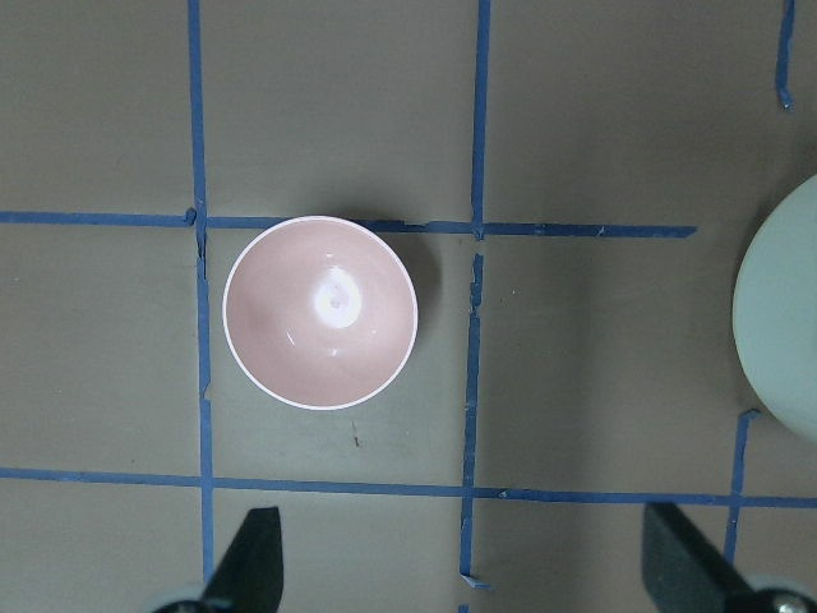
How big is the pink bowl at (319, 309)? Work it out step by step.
True size ~ 15.3 cm
Edge pixels: (222, 312), (416, 312)
Size in pixels = 416 - 222 = 194 px
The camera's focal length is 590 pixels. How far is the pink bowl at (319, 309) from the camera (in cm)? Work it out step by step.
Depth = focal length * true size / size in pixels = 590 * 15.3 / 194 = 46.5 cm
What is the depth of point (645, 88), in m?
0.486
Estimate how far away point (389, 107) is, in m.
0.495
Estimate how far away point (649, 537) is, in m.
0.142
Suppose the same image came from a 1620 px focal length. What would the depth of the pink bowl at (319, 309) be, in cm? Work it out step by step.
Depth = focal length * true size / size in pixels = 1620 * 15.3 / 194 = 127.8 cm
